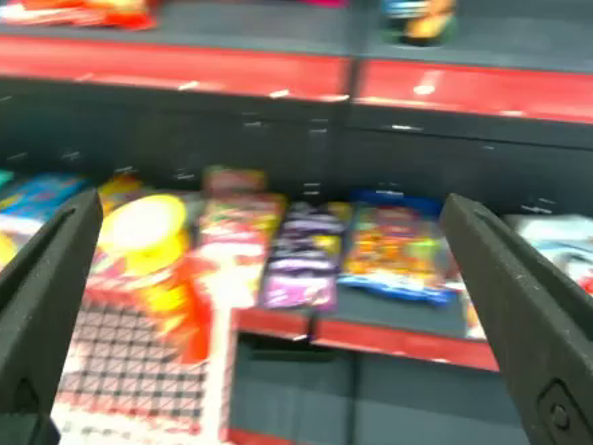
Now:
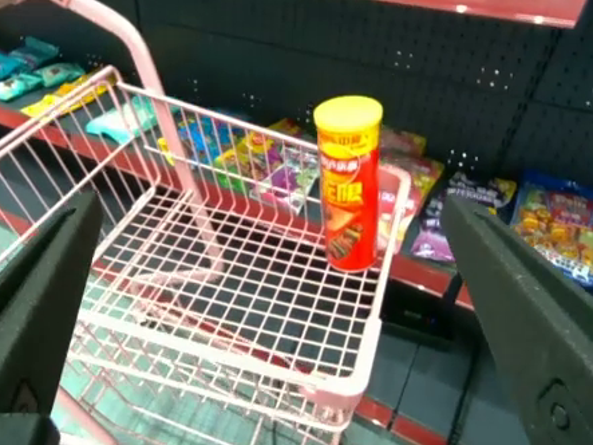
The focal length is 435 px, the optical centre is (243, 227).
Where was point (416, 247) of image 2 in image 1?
[270, 295]
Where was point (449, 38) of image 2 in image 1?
hidden
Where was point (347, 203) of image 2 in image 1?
[168, 310]
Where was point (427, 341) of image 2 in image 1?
[311, 357]
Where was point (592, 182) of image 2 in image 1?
[413, 188]
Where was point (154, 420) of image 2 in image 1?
out of view
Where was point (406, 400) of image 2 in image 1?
[302, 423]
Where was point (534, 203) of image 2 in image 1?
[368, 222]
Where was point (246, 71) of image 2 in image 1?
[69, 130]
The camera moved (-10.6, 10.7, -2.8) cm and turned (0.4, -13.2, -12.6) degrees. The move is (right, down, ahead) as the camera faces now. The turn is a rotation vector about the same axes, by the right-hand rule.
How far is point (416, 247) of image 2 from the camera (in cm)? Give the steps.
In image 1: (270, 295)
Lens distortion: small
Corrected for the turn = (270, 295) rotated by (-0.4, 13.2, 12.6) degrees = (356, 316)
Disparity in y = 316 - 247 = 69 px
Pixels from centre = 316 - 227 = 89 px
Depth = (focal length * move down - pixels from centre * move ahead) / disparity = (435 * 10.7 - 89 * (-2.8)) / 69 = (4654.5 - (-249.2)) / 69 = 4903.7 / 69 = 71.1 cm
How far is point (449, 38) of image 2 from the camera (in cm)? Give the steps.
In image 1: hidden, so can't triangulate
Depth by eye: about 73.9 cm
